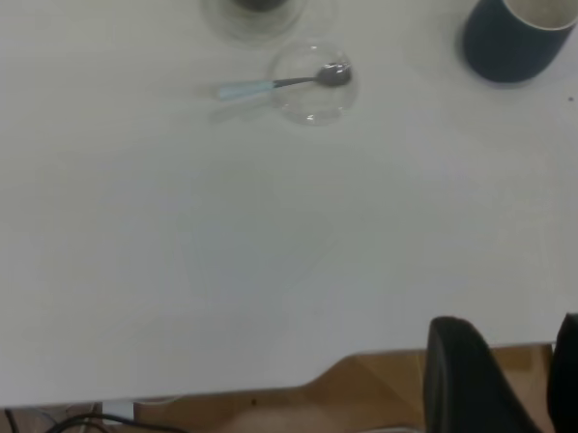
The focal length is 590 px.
> Taking depth into account, what's the distance between the spoon @ [248, 89] and the point at [573, 23] in mm?
~293 mm.
> The point at [573, 23] is how far from the camera in mm?
~519 mm.
> how far away is the point at [63, 27] from the point at [404, 293]
Give it in mm.
~406 mm.
